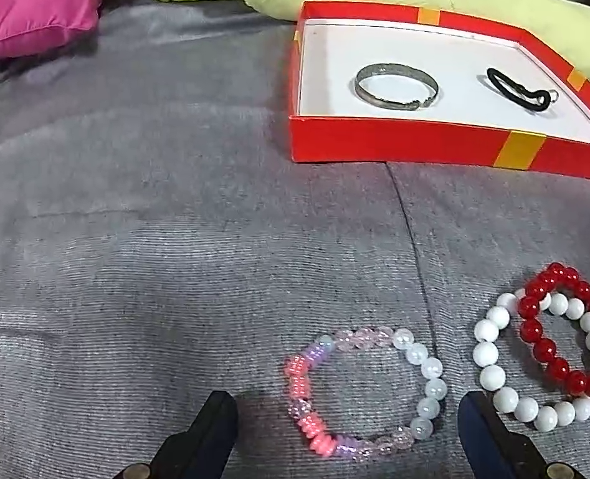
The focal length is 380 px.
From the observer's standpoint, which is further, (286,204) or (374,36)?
(374,36)

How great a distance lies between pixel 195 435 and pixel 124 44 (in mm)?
497

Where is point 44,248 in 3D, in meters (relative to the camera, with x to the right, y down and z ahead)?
(-0.129, -0.001, 0.166)

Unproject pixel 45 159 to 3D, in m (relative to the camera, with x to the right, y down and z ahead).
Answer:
(-0.176, -0.062, 0.224)

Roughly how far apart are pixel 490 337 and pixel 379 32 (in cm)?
34.5

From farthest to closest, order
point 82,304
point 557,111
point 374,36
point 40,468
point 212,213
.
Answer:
point 374,36 > point 557,111 > point 212,213 > point 82,304 > point 40,468

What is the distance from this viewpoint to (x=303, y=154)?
209 millimetres

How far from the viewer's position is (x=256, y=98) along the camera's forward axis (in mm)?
263

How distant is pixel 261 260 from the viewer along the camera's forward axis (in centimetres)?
15.7

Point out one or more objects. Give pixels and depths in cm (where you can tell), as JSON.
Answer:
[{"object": "silver cuff bangle", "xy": [395, 85]}, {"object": "red box lid", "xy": [470, 148], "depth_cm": 19.8}, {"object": "red bead bracelet", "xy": [575, 337]}, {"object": "black hair tie", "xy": [520, 88]}, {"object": "white bead bracelet", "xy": [508, 369]}, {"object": "pastel bead bracelet", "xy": [367, 393]}]

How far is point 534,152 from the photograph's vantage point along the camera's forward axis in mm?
194

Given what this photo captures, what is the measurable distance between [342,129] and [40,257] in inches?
6.63

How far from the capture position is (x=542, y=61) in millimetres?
324

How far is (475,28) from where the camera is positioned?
362mm

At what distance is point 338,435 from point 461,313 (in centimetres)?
6.9

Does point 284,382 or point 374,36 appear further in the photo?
point 374,36

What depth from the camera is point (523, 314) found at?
0.124 metres

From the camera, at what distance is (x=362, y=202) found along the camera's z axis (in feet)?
0.600
